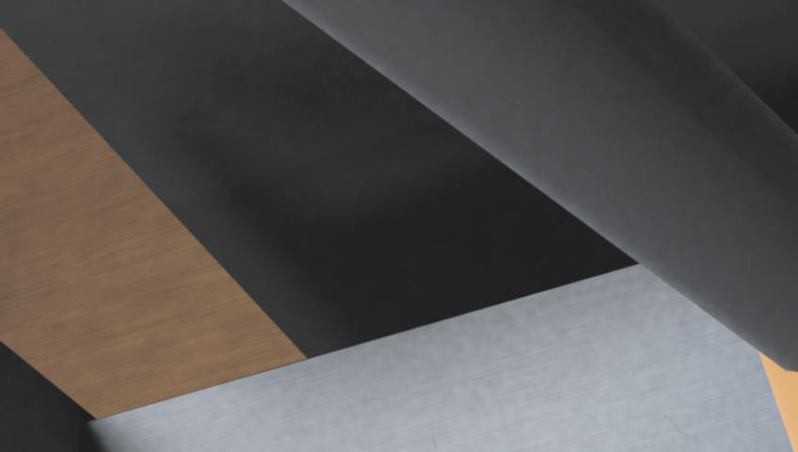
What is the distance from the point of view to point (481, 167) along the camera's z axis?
44.72 inches

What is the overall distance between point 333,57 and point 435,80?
658 millimetres

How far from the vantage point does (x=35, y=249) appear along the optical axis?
2.223 m

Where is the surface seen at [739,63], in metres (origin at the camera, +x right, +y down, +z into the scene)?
(0.230, -0.110, 1.066)

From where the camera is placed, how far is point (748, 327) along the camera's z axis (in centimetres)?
49.0

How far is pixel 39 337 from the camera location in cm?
212.9

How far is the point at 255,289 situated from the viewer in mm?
1239

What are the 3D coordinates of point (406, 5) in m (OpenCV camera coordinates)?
(0.002, -0.049, 0.353)

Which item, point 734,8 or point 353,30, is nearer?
point 353,30

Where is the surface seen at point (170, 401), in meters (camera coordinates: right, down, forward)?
(-0.127, 0.097, 0.876)

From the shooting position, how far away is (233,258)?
3.947 ft

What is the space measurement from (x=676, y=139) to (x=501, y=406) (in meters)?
0.396

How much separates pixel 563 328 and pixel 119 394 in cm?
130.6

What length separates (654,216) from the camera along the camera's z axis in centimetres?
43.0

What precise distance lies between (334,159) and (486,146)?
27.83 inches

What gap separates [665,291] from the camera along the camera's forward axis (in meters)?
0.791

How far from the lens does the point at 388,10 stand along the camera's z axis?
13.93 inches

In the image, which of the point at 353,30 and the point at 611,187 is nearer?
the point at 353,30

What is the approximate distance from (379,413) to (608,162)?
430 mm

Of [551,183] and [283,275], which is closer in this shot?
[551,183]

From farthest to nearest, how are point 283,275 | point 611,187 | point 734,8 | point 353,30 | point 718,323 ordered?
point 283,275 > point 734,8 > point 718,323 > point 611,187 > point 353,30

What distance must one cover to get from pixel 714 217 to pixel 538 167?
5.9 centimetres

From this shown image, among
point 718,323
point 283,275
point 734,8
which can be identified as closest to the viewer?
point 718,323
